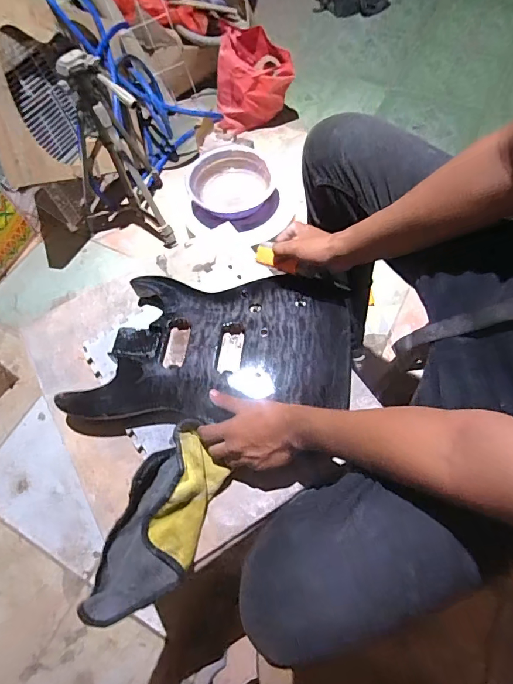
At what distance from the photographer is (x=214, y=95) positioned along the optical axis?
167.3cm

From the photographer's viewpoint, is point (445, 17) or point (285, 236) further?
point (445, 17)

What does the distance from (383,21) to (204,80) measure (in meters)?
0.900

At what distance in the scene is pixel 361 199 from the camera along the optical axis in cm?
58.3

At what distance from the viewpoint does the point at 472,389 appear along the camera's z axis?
44.5 centimetres

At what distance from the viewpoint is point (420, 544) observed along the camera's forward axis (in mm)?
354

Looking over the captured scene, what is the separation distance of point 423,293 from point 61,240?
1.204 meters

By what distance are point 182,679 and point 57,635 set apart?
309 millimetres

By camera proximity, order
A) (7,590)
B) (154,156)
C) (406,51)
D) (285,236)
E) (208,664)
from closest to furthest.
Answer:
(285,236) → (208,664) → (7,590) → (154,156) → (406,51)

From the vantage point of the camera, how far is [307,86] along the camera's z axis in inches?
63.27

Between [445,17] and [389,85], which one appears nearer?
[389,85]

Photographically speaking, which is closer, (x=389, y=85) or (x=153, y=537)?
(x=153, y=537)

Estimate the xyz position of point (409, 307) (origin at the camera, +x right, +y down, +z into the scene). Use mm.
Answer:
(444, -101, 1173)

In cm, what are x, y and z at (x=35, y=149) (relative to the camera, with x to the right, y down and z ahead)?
(-57.4, -50.1, 105.1)

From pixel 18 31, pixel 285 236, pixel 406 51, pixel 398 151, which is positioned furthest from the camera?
pixel 406 51

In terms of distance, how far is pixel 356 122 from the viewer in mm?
568

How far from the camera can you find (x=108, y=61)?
46.81 inches

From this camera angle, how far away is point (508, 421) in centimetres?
32.1

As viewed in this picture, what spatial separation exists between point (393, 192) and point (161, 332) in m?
0.403

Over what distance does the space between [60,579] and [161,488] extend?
0.555m

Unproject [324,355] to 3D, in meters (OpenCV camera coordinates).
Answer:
(0.102, 0.021, 0.609)

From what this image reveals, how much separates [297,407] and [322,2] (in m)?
2.179

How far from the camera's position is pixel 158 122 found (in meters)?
1.558
